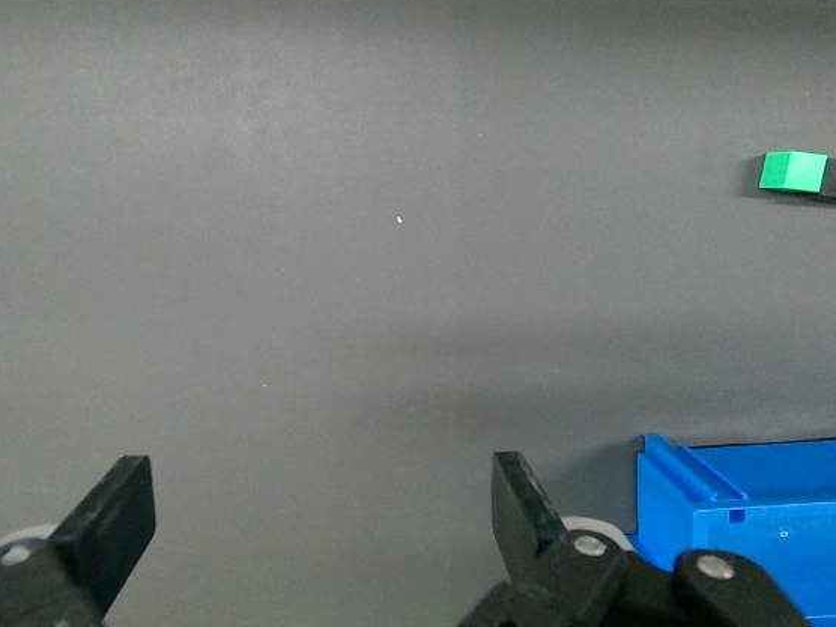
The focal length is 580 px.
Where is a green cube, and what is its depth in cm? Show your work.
Location: (788, 169)
Endpoints: (791, 191), (794, 152)
Span in pixels = √((794 − 791)² + (191 − 152)²) = 39 px
Physical span ≈ 3.6 cm
Distance = focal length × physical span / span in pixels = 580 × 3.6 / 39 = 53.5 cm
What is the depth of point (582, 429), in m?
0.618
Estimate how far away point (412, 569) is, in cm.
64.6
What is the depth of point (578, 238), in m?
0.590
